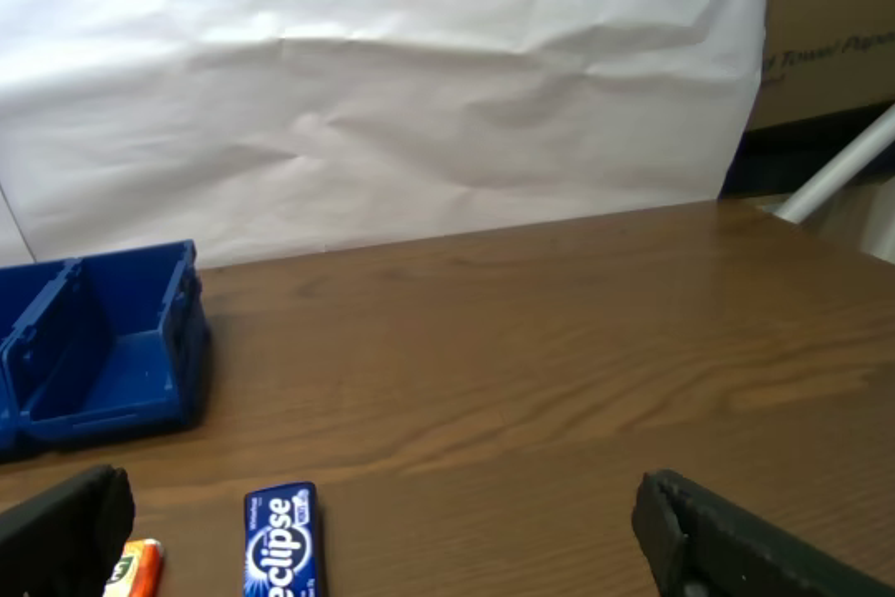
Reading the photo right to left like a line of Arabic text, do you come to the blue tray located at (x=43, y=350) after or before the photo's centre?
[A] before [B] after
B

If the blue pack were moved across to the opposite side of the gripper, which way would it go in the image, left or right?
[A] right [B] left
A

